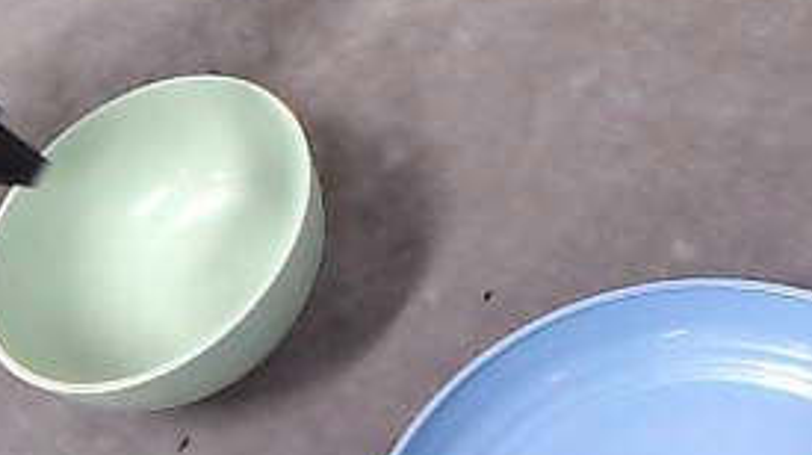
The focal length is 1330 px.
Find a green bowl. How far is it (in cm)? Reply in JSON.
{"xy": [149, 270], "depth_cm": 53.2}
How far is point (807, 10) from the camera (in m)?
0.486
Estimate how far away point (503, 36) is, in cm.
54.0
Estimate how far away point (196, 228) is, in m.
0.534
